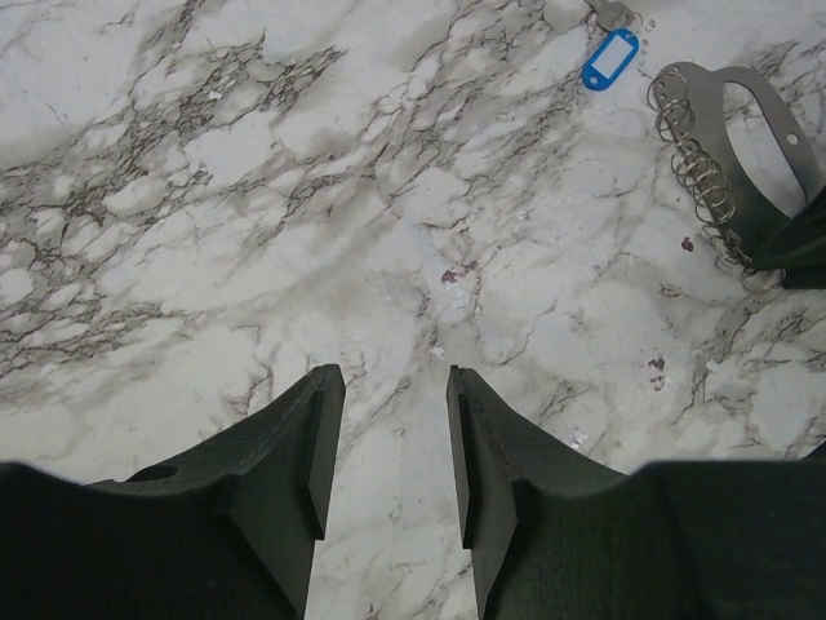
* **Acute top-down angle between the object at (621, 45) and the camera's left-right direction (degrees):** 51
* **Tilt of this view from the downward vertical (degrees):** 11
